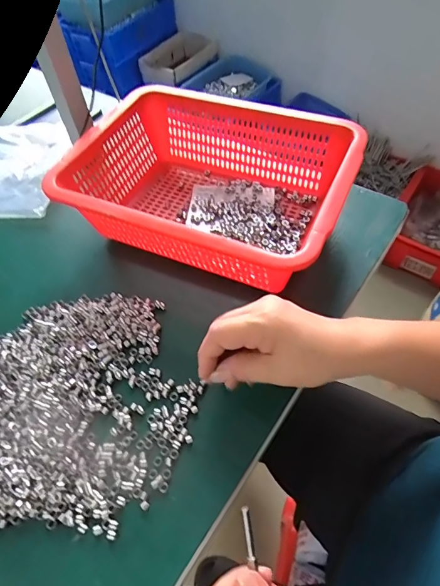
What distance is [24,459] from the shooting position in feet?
1.110

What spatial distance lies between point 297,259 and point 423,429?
1.034 ft

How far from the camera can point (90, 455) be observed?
0.341 meters

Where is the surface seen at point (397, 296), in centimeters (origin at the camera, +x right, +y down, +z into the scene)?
(62.0, 1.2, 136.1)

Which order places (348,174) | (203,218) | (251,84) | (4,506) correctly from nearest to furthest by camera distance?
(4,506) → (348,174) → (203,218) → (251,84)

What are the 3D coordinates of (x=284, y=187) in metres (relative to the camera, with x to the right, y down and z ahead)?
(0.085, -0.140, 0.518)

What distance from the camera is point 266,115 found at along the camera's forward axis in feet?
1.557

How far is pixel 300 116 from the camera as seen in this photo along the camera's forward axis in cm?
45.5

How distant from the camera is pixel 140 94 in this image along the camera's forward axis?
0.517m

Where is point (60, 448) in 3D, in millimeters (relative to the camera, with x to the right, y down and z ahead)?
(-140, 137, 343)

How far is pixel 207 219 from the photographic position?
0.499 meters

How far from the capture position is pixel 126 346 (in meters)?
0.401

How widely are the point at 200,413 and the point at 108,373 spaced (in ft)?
0.332

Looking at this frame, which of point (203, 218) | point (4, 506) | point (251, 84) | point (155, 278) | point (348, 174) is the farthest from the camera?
point (251, 84)

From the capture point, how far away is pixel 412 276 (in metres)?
1.395

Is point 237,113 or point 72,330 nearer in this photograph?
point 72,330

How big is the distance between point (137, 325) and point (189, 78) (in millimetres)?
1628

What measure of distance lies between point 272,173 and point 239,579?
44.0 centimetres

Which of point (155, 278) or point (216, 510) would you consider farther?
point (155, 278)

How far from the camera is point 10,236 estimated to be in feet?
1.694

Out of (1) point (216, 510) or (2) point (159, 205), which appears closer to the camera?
(1) point (216, 510)

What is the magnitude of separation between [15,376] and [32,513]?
0.128 meters

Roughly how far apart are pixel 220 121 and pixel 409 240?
1.021 meters
